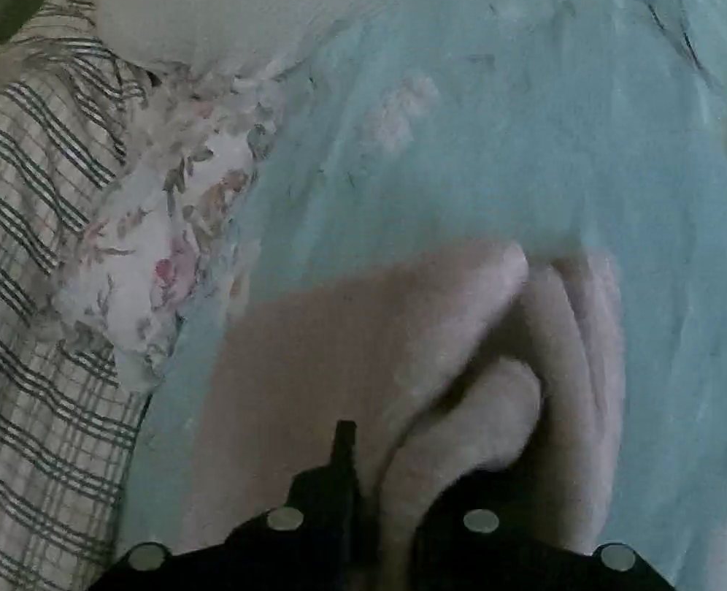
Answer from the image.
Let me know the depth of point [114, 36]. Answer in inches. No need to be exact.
20 in
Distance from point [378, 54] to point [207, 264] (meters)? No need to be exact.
0.31 m
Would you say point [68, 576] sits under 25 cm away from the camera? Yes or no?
no
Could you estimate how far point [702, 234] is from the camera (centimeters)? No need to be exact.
12 cm
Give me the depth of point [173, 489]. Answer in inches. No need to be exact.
15 in
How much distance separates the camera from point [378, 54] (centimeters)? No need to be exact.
37 cm
